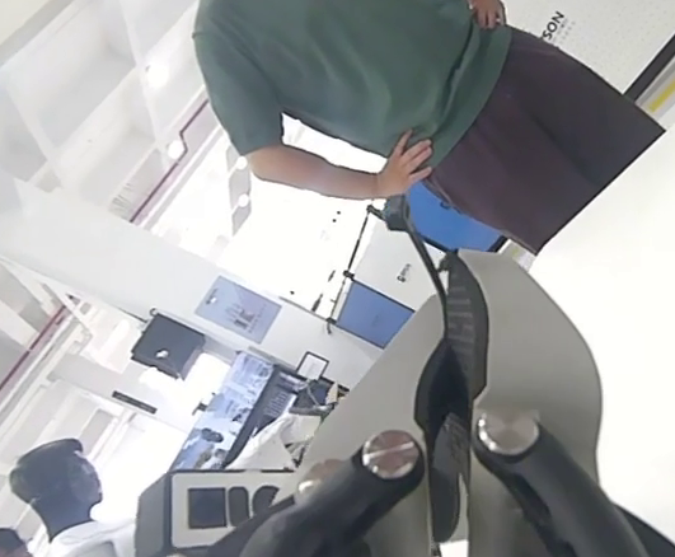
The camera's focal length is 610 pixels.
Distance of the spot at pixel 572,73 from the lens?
roughly 98.3 cm

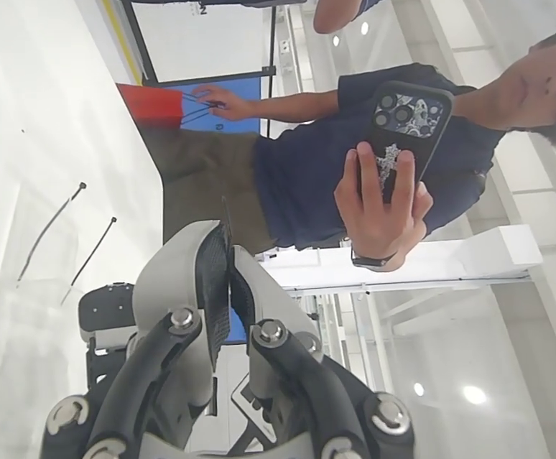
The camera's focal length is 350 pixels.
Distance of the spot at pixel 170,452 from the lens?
roughly 5.9 cm

